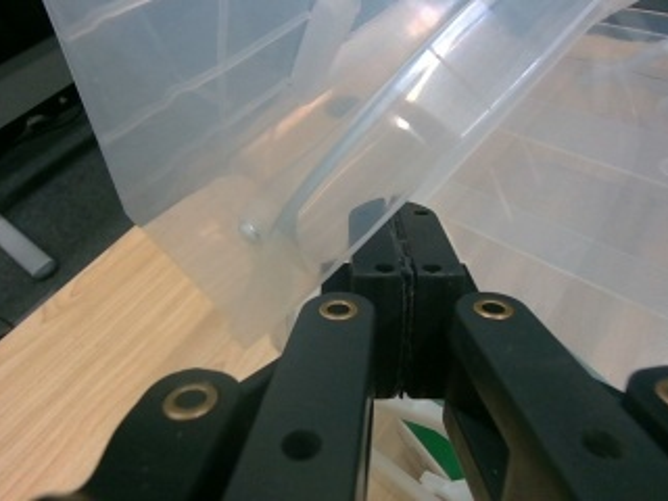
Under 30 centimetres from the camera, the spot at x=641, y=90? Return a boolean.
false

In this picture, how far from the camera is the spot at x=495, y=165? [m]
I'd estimate 0.42 metres.

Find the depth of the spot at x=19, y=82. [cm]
The depth is 159 centimetres.

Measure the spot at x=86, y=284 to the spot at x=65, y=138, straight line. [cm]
Roughly 180 centimetres.

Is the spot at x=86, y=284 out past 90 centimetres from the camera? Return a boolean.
false

